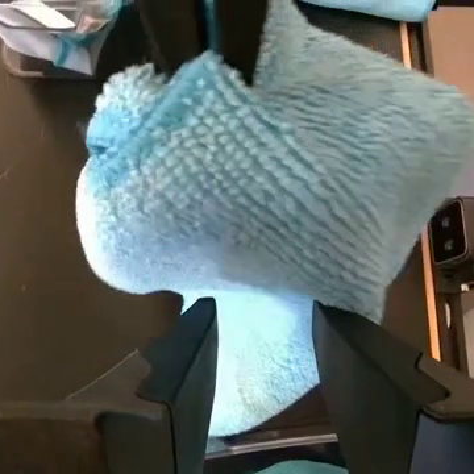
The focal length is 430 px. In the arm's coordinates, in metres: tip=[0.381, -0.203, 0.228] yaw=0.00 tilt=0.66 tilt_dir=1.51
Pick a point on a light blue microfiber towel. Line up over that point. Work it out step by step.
Light blue microfiber towel: pixel (263, 190)
Spot straight below the gripper: (266, 317)
Gap right in the picture ≈ -0.005 m
Gap up in the picture ≈ 0.018 m
Picture right, in the arm's axes = (cos(yaw), sin(yaw)) = (cos(0.00), sin(0.00)) = (1.000, 0.000)
Picture up, in the arm's axes = (-sin(yaw), cos(yaw)) = (0.000, 1.000)
Move = gap right · picture right + gap up · picture up = -0.005 · (1.000, 0.000) + 0.018 · (0.000, 1.000) = (-0.005, 0.018) m
New position = tip + move = (0.381, -0.203) + (-0.005, 0.018) = (0.376, -0.185) m
Distance to move = √((-0.005)² + 0.018²) = 0.019 m
Lined up already (within 0.02 m)? 0.019 < 0.02, so yes
